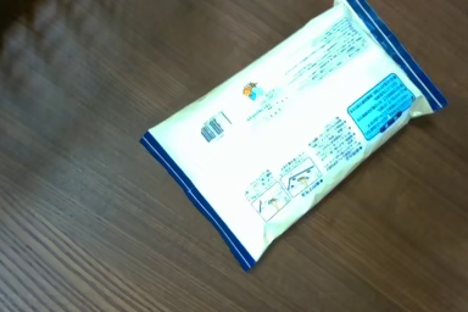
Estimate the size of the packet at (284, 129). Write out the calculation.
Actual span: about 23.1 cm
Edges: (194, 203), (396, 39)
Apparent span = sqrt((396 - 194)^2 + (203 - 39)^2) = 260 px
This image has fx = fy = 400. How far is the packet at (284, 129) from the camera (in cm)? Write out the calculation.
Distance from the camera = focal length * actual span / apparent span = 400 * 23.1 / 260 = 35.5 cm
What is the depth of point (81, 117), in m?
0.329
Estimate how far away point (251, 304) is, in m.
0.326
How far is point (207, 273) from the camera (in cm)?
32.4
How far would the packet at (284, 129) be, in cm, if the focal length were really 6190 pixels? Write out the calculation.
Distance from the camera = focal length * actual span / apparent span = 6190 * 23.1 / 260 = 550.0 cm
